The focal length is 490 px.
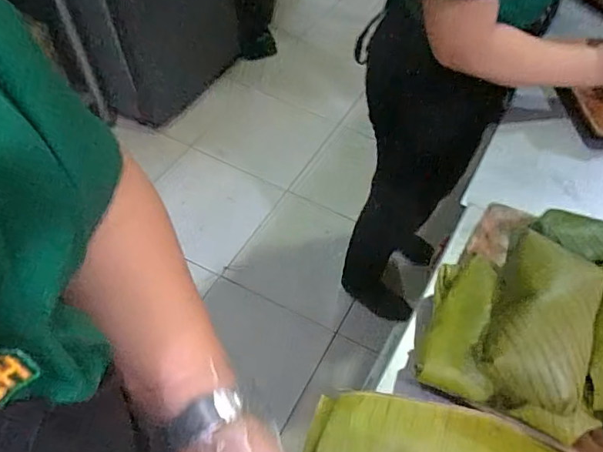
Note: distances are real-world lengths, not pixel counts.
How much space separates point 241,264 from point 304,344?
0.350m

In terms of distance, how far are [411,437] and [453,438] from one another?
0.037 m

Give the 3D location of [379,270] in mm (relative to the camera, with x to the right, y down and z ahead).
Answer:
(249, 144, 1499)

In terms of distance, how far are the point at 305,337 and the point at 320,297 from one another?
0.137 meters

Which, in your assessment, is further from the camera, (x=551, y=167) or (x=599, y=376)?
(x=551, y=167)

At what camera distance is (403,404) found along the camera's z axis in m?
0.419

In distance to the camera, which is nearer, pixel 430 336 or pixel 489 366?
pixel 489 366

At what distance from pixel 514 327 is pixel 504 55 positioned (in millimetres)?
454

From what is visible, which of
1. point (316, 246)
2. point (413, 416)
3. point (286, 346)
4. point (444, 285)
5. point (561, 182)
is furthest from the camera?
point (316, 246)

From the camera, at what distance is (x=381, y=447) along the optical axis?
0.407m

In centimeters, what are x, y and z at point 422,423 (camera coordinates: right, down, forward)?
(10.8, 17.6, 41.1)

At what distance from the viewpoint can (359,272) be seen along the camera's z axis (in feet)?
5.022

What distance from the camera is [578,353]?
0.368 metres

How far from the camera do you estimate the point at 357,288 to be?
1536 mm

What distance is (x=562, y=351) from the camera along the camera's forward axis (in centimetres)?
36.5

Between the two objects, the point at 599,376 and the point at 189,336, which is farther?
the point at 599,376

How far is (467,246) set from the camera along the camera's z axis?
1.801 ft

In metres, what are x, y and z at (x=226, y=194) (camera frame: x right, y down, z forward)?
(-0.278, -0.115, 1.948)

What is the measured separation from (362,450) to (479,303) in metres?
0.171

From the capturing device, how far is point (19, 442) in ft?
0.952

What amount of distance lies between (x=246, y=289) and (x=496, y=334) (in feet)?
4.111

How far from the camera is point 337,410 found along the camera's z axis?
1.377 feet

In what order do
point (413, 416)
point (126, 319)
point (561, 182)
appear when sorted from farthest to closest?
point (561, 182) → point (413, 416) → point (126, 319)
